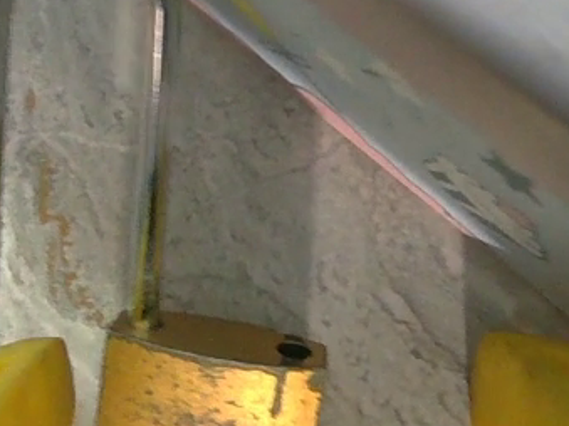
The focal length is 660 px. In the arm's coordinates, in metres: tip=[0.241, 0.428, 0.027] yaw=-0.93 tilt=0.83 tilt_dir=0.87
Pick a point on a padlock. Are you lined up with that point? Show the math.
Padlock: at (208, 400)
Spot straight below the gripper: (276, 367)
Offset right in the picture ≈ -0.006 m
Offset up in the picture ≈ -0.003 m
Picture right, in the arm's axes = (cos(yaw), sin(yaw)) = (cos(-0.93), sin(-0.93)) = (0.598, -0.802)
Picture up, in the arm's axes = (-sin(yaw), cos(yaw)) = (0.802, 0.598)
Move = offset right · picture right + offset up · picture up = -0.006 · (0.598, -0.802) + (-0.003) · (0.802, 0.598) = (-0.006, 0.003) m
Goal = tip + move = (0.241, 0.428) + (-0.006, 0.003) = (0.235, 0.431) m
Length of the move = √((-0.006)² + 0.003²) = 0.007 m
Lined up (within 0.02 m)? 0.007 < 0.02, so yes
